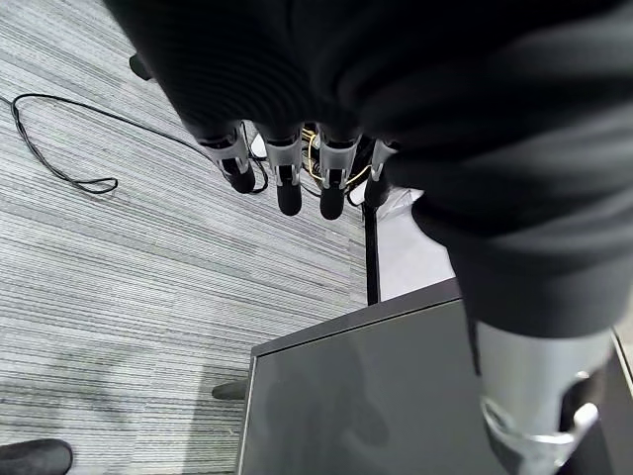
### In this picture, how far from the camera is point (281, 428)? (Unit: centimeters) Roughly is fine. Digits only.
34

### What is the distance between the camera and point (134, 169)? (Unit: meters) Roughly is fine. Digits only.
0.65

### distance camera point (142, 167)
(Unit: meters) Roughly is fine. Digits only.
0.66

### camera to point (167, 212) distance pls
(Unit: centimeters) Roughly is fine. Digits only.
66

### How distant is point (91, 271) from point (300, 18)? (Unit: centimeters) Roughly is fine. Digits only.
64

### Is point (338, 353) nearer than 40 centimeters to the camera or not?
yes

